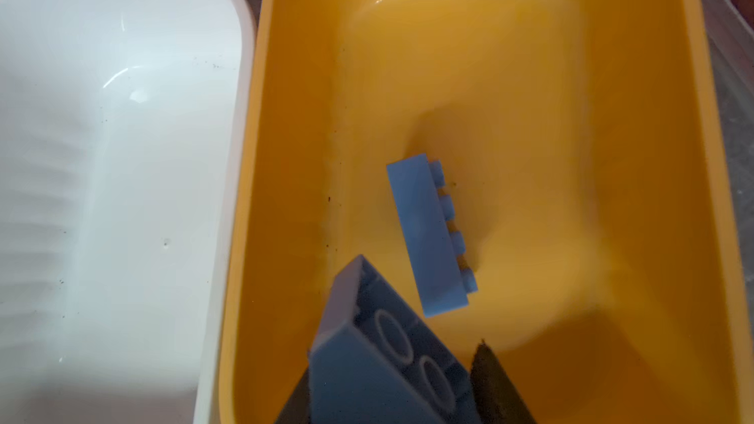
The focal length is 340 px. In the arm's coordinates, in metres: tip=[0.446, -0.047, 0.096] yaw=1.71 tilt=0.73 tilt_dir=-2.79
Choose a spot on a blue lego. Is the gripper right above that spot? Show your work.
Blue lego: at (444, 282)
Where the gripper would land: (392, 370)
Error right in the image ≈ 0.013 m
Error up in the image ≈ 0.020 m
Image right, in the arm's axes = (cos(yaw), sin(yaw)) = (cos(1.71), sin(1.71)) = (-0.139, 0.990)
Image up, in the arm's axes = (-sin(yaw), cos(yaw)) = (-0.990, -0.139)
Move = error right · image right + error up · image up = 0.013 · (-0.139, 0.990) + 0.020 · (-0.990, -0.139) = (-0.022, 0.010) m
New position = tip + move = (0.446, -0.047) + (-0.022, 0.010) = (0.424, -0.037) m
Length of the move = √((-0.022)² + 0.010²) = 0.024 m
Lined up (within 0.02 m)? 0.024 ≥ 0.02, so no
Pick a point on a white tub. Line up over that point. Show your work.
White tub: at (84, 133)
Where the gripper would land: (392, 370)
Error right in the image ≈ -0.210 m
Error up in the image ≈ 0.104 m
Image right, in the arm's axes = (cos(yaw), sin(yaw)) = (cos(1.71), sin(1.71)) = (-0.139, 0.990)
Image up, in the arm's axes = (-sin(yaw), cos(yaw)) = (-0.990, -0.139)
Move = error right · image right + error up · image up = -0.210 · (-0.139, 0.990) + 0.104 · (-0.990, -0.139) = (-0.074, -0.222) m
New position = tip + move = (0.446, -0.047) + (-0.074, -0.222) = (0.372, -0.269) m
Length of the move = √((-0.074)² + (-0.222)²) = 0.234 m
Lined up already (within 0.02 m)? 0.234 ≥ 0.02, so no
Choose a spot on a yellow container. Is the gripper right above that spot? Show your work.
Yellow container: at (480, 19)
Where the gripper would land: (392, 370)
Error right in the image ≈ 0.038 m
Error up in the image ≈ 0.153 m
Image right, in the arm's axes = (cos(yaw), sin(yaw)) = (cos(1.71), sin(1.71)) = (-0.139, 0.990)
Image up, in the arm's axes = (-sin(yaw), cos(yaw)) = (-0.990, -0.139)
Move = error right · image right + error up · image up = 0.038 · (-0.139, 0.990) + 0.153 · (-0.990, -0.139) = (-0.157, 0.016) m
New position = tip + move = (0.446, -0.047) + (-0.157, 0.016) = (0.289, -0.031) m
Length of the move = √((-0.157)² + 0.016²) = 0.158 m
Lined up (within 0.02 m)? 0.158 ≥ 0.02, so no
